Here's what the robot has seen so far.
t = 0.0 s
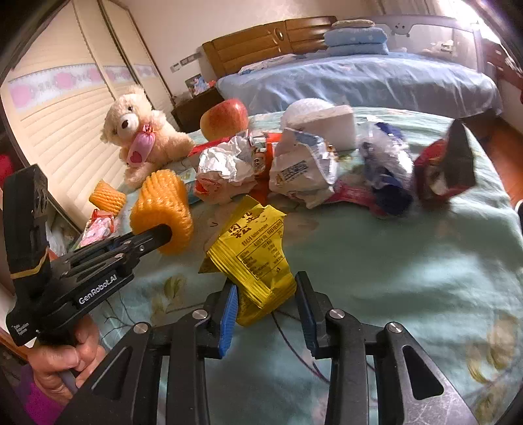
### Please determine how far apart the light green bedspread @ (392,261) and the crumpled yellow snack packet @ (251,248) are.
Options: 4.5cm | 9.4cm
9.4cm

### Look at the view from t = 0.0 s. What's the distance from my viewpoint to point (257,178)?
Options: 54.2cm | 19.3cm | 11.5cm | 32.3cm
19.3cm

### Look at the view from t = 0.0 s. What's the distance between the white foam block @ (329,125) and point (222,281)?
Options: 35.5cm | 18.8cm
18.8cm

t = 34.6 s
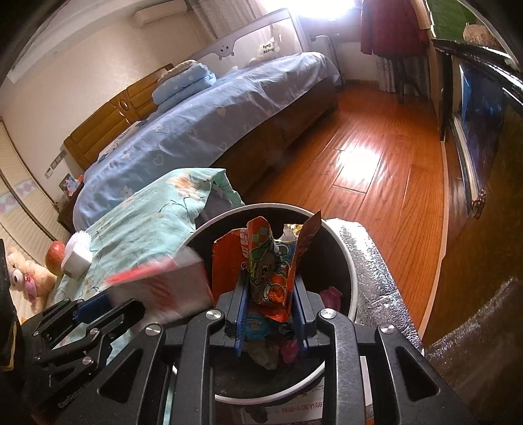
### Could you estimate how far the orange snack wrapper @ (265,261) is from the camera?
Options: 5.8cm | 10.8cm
10.8cm

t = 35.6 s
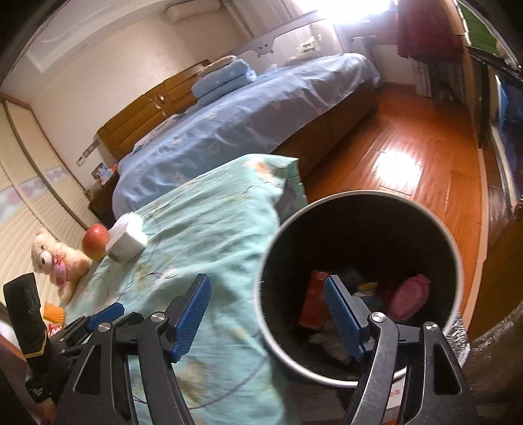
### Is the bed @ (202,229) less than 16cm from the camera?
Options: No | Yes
No

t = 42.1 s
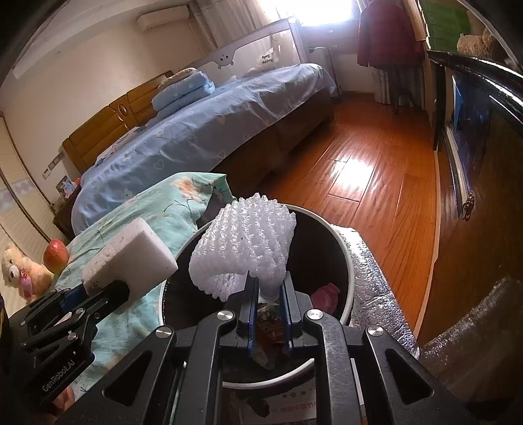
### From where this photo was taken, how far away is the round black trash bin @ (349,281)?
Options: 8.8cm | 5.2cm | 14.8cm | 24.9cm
14.8cm

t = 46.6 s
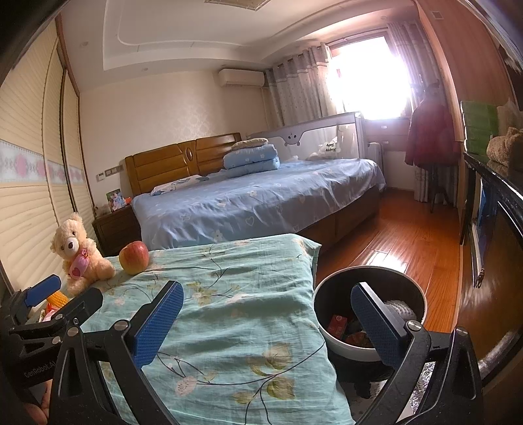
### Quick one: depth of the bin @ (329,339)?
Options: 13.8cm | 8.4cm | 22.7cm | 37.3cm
22.7cm

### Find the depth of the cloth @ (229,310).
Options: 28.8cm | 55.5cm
28.8cm

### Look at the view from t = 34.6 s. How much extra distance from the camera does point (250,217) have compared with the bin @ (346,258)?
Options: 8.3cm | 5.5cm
8.3cm

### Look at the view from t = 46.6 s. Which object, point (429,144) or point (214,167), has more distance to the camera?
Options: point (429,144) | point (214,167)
point (214,167)

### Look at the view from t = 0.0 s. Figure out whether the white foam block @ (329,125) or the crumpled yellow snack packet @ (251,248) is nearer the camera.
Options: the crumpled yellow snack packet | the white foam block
the crumpled yellow snack packet

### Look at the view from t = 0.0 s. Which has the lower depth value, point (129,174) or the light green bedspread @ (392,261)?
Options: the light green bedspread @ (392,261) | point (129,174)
the light green bedspread @ (392,261)

